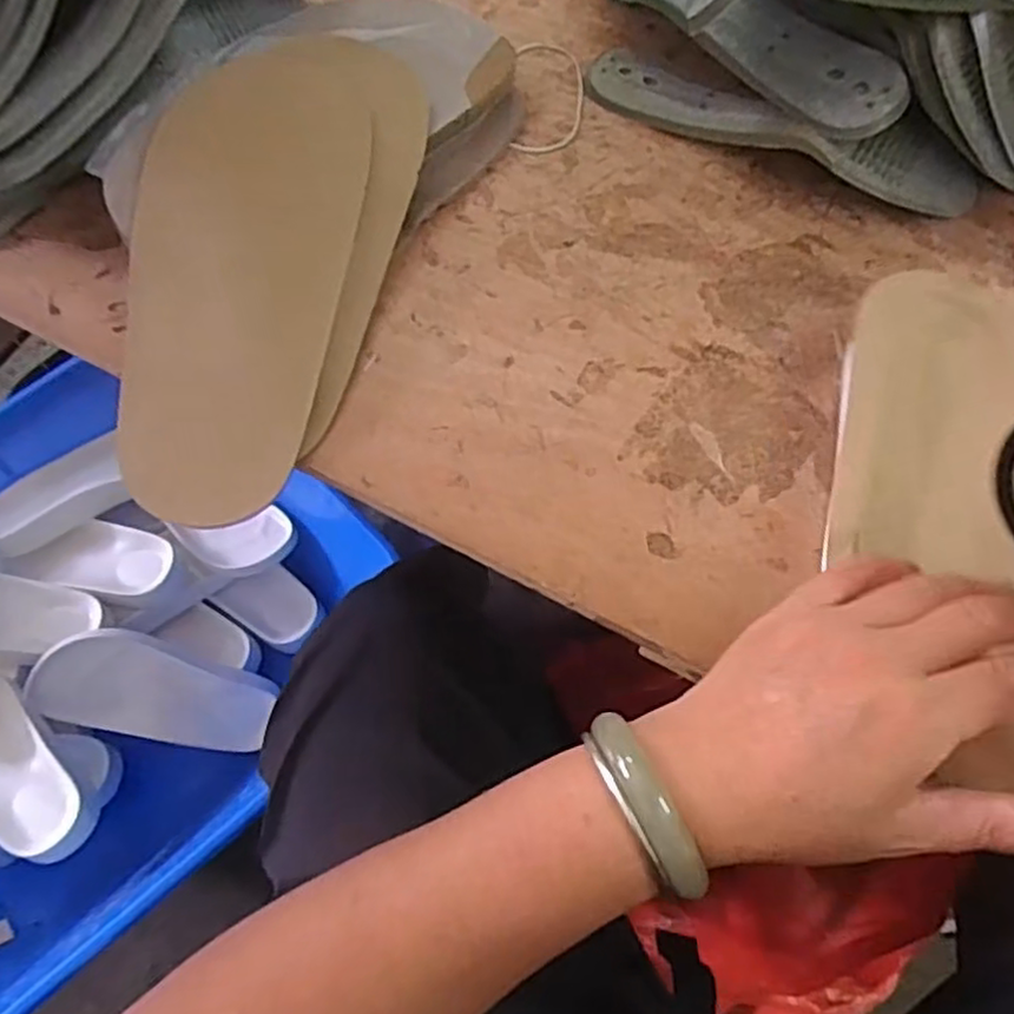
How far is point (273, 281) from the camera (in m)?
0.386
